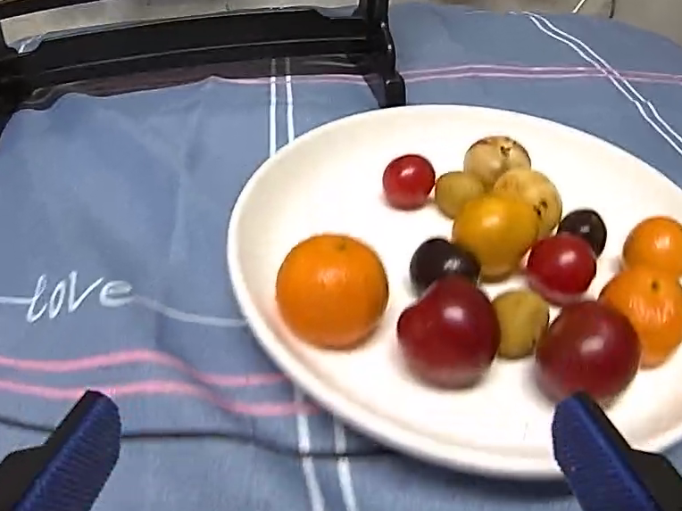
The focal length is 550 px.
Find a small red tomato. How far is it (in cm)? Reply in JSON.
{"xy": [411, 178], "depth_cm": 29.0}
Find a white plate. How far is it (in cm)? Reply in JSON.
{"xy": [321, 183], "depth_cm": 30.1}
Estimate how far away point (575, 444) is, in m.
0.099
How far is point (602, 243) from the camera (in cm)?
25.4
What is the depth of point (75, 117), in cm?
40.2
